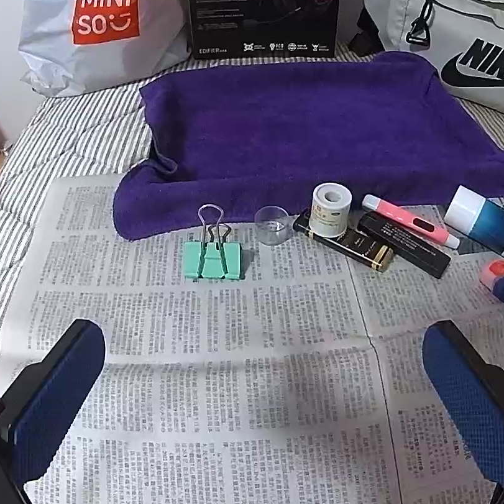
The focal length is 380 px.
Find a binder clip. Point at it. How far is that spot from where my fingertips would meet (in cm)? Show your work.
Where the fingertips would meet: at (264, 313), depth ≈ 13.1 cm
Binder clip: at (209, 258), depth ≈ 27.4 cm
Ahead = object depth − fingertip depth = 27.4 − 13.1 = 14.3 cm
Right of the fingertips ≈ -4.0 cm
Down from the fingertips ≈ -0.2 cm
Straight-line distance = √(ahead² + right² + down²) = √(14.3² + (-4.0)² + (-0.2)²) = 14.9 cm
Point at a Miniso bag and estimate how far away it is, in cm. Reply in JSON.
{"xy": [102, 16], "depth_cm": 38.1}
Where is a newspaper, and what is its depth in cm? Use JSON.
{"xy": [265, 431], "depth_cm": 19.4}
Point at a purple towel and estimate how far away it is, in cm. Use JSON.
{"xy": [244, 140], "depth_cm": 38.3}
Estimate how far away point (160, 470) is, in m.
0.178
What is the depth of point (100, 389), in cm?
20.8
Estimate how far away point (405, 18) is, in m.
0.431
